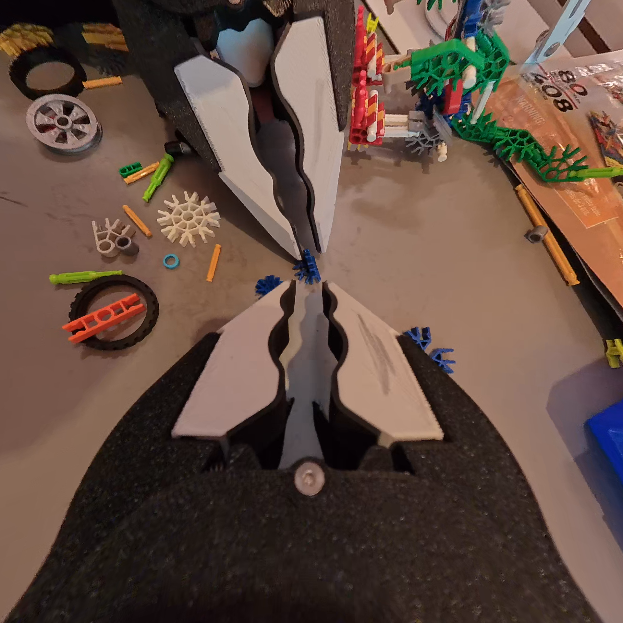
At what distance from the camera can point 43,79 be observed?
7.43 inches

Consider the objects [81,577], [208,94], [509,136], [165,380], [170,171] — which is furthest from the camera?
[509,136]

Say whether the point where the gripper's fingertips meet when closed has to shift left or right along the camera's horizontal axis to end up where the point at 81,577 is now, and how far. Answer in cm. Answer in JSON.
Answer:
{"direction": "left", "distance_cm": 3.5}

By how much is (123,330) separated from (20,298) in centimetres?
6.1

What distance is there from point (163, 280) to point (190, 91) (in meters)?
0.100

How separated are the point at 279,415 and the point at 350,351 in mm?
31

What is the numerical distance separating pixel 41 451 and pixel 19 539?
0.038 meters

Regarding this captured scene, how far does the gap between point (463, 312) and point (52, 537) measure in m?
0.261

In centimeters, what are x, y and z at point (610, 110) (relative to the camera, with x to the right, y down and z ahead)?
(27.1, -18.2, 23.7)

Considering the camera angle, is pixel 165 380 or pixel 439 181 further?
pixel 439 181

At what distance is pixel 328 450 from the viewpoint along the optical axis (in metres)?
0.149

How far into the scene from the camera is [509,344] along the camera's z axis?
0.583 feet

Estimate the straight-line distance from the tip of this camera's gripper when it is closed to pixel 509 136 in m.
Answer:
0.202

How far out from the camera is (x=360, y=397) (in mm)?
72

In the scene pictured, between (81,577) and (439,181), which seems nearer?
(81,577)

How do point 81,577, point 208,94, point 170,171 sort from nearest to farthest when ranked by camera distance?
point 81,577 → point 208,94 → point 170,171

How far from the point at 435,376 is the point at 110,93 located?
0.924ft

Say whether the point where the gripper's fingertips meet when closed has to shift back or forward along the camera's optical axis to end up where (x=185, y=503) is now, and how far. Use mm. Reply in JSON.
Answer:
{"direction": "back", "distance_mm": 105}

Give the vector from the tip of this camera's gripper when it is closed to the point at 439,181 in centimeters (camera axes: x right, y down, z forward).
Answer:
(10.0, -8.7, 5.3)

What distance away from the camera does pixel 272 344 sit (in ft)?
0.305

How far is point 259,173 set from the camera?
132 millimetres

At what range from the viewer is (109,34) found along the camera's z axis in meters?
0.197

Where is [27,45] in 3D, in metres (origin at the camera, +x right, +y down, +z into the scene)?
(-0.207, -0.193, 0.190)

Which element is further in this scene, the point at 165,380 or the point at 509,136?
the point at 509,136

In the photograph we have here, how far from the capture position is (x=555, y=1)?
0.906 feet

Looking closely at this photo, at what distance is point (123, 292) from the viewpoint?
15.9cm

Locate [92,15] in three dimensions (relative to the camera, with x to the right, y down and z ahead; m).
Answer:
(-0.165, -0.223, 0.197)
